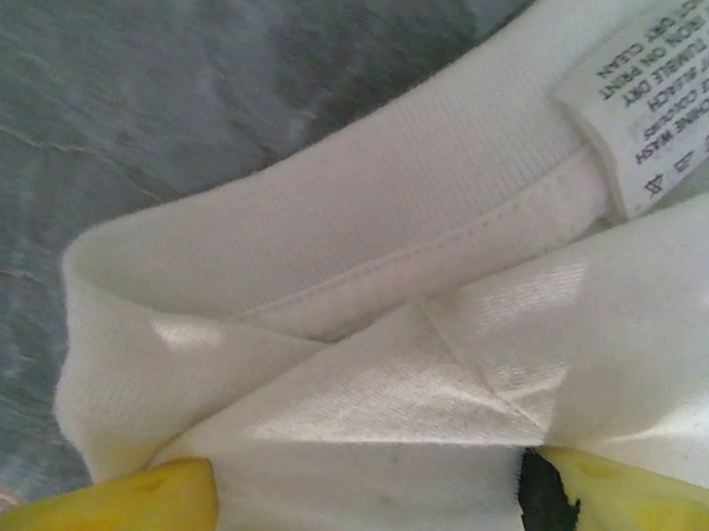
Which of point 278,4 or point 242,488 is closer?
point 278,4

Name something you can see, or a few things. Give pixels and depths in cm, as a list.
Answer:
- care label (664, 86): 7.3 cm
- ribbed collar (380, 212): 7.8 cm

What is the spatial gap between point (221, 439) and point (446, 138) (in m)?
0.059

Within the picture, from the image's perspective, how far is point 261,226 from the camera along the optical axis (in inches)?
3.12

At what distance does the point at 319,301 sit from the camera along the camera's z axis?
8.1 cm

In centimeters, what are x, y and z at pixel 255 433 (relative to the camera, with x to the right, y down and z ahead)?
(-1.6, 2.7, 8.4)

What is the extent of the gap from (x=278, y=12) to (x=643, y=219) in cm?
6.1

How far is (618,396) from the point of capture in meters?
0.086

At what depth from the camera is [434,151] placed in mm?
76

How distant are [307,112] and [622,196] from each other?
48mm

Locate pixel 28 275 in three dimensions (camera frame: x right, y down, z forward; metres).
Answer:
(-0.053, 0.002, 0.085)

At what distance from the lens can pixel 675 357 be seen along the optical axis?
0.084 metres

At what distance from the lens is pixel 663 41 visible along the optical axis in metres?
0.072

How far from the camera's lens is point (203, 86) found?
75mm

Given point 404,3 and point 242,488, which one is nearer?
point 404,3

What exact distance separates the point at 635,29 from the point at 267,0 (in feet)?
0.165

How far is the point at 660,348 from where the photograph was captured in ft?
0.274
